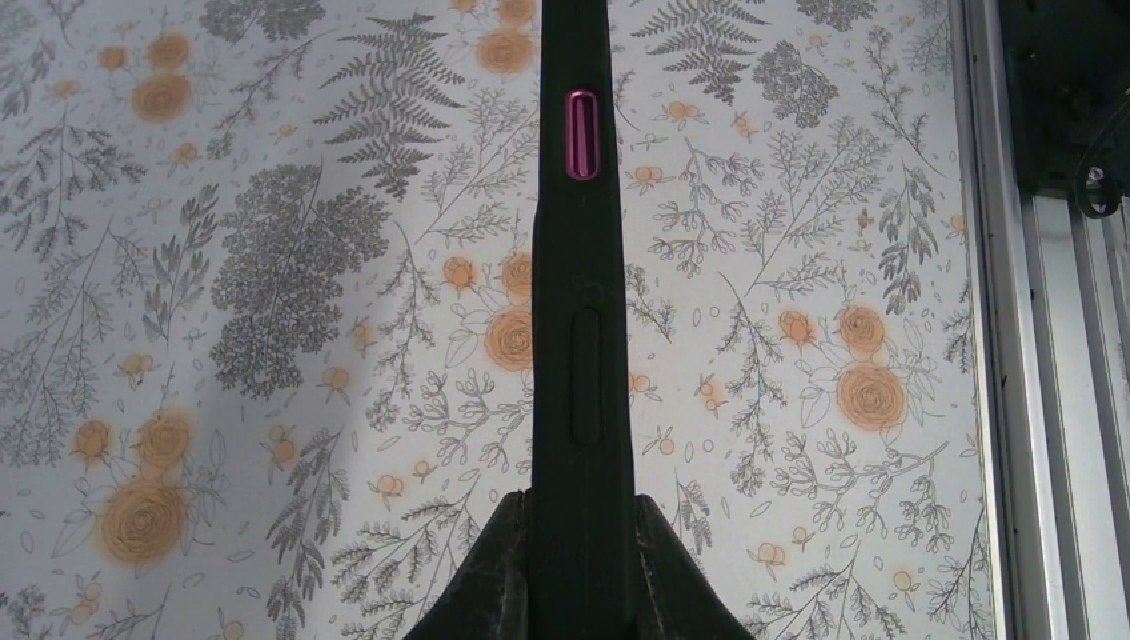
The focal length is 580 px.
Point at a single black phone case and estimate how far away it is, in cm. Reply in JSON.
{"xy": [582, 334], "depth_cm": 7.5}
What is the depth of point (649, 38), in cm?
41.4
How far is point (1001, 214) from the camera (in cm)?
36.5
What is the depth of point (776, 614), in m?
0.29
